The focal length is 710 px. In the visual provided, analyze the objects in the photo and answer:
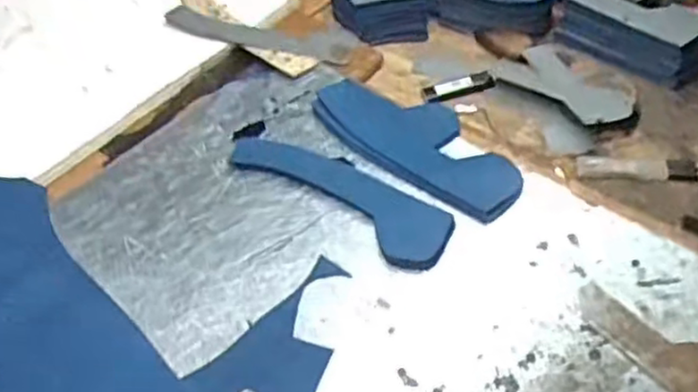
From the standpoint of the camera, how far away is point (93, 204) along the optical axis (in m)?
0.690

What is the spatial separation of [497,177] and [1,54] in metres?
0.580

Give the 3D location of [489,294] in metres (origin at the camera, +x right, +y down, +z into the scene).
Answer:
(0.118, 0.082, 0.595)

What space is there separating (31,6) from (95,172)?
285mm

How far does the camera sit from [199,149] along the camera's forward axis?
72.9 cm

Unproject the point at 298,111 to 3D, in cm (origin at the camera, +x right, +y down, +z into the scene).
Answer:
(-5.5, -9.1, 76.4)

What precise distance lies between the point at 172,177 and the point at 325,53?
23.4 centimetres

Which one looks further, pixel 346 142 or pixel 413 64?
pixel 413 64

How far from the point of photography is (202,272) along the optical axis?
0.628 m

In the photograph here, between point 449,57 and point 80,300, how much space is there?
0.492 m

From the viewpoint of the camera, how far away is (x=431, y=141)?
71.0 cm

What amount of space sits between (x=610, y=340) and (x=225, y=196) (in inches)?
14.56

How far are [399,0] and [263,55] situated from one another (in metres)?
0.171

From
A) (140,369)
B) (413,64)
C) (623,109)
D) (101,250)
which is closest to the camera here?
(140,369)

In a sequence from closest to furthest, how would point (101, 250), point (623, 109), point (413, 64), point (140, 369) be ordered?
point (140, 369)
point (101, 250)
point (623, 109)
point (413, 64)

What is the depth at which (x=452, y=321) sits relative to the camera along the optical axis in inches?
22.90

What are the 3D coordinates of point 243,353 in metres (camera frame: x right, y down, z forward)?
(-0.085, 0.127, 0.572)

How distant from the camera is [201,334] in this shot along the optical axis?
1.924 feet

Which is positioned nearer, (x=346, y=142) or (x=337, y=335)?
(x=337, y=335)

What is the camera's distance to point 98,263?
64.1 cm

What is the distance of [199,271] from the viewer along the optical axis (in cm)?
62.9

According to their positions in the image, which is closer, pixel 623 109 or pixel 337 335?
pixel 337 335

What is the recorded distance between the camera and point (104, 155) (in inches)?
29.22
